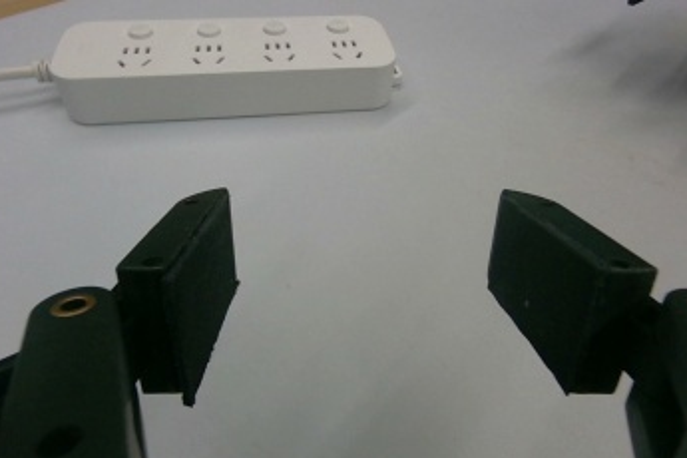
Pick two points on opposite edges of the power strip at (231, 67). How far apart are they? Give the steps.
True size ≈ 19.6 cm
Endpoints: (52, 74), (395, 62)
Size in the image = √((395 - 52)² + (74 - 62)²) = 343 px
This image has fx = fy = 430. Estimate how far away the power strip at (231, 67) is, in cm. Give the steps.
Depth = focal length · true size / size in the image = 430 · 19.6 / 343 = 24.6 cm
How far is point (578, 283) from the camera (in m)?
0.079
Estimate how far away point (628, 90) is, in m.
0.318
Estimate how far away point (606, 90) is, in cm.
31.7
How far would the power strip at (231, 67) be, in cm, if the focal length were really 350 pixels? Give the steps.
Depth = focal length · true size / size in the image = 350 · 19.6 / 343 = 20.0 cm
